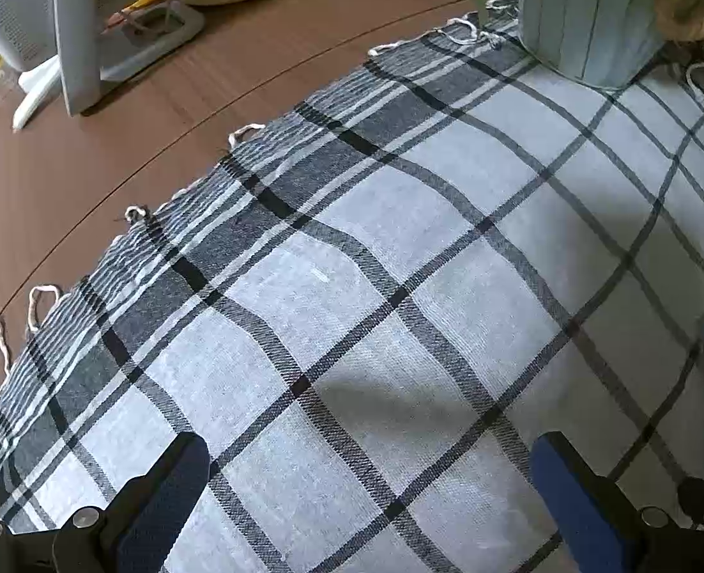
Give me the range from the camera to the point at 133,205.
202 mm.
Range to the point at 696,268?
153 mm.
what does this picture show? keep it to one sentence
a gripper's two fingers are over a checked, fringed cloth spread on a brown wooden table, with a pale grey-green container at the top right and a light grey object at the top left.
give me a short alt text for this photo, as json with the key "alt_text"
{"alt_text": "a white and dark grey checked cloth with a fringed edge on a brown wooden table, seen between two gripper fingers"}
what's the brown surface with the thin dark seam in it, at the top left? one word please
table
